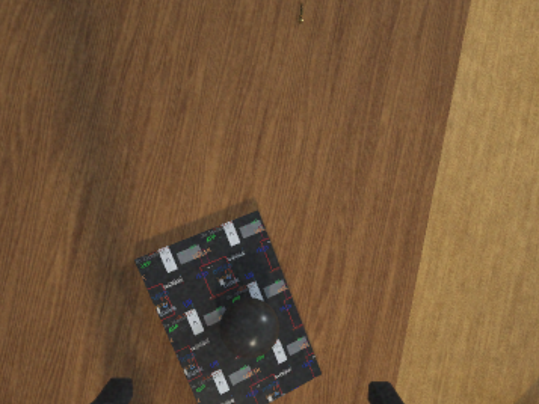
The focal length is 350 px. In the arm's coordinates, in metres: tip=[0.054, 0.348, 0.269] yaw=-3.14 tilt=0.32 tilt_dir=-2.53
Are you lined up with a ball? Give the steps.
Ball: at (249, 327)
Going straight down, the gripper lands at: (185, 286)
Gap right in the picture ~ 0.061 m
Gap up in the picture ~ -0.035 m
Picture right, in the arm's axes = (cos(yaw), sin(yaw)) = (cos(-3.14), sin(-3.14)) = (-1.000, -0.002)
Picture up, in the arm's axes = (-sin(yaw), cos(yaw)) = (0.002, -1.000)
Move = gap right * picture right + gap up * picture up = 0.061 * (-1.000, -0.002) + (-0.035) * (0.002, -1.000) = (-0.061, 0.035) m
New position = tip + move = (0.054, 0.348) + (-0.061, 0.035) = (-0.007, 0.383) m
Distance to move = sqrt((-0.061)**2 + 0.035**2) = 0.070 m
Lined up (within 0.02 m)? 0.070 >= 0.02, so no
